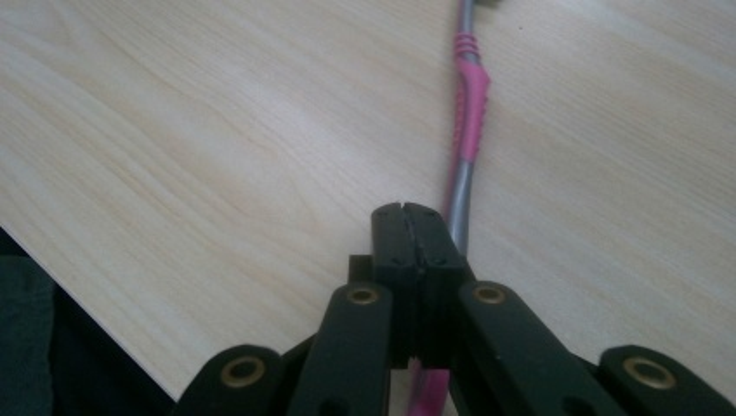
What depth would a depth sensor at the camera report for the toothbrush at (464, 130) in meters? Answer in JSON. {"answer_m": 0.125}
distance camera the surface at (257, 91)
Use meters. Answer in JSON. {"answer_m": 0.138}
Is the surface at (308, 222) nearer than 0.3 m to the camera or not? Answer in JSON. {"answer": true}
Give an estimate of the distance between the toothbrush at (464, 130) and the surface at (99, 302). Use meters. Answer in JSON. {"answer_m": 0.129}
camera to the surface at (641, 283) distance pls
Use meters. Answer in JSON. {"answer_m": 0.109}
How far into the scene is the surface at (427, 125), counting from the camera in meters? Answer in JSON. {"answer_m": 0.129}
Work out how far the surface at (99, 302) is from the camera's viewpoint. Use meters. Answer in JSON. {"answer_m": 0.118}
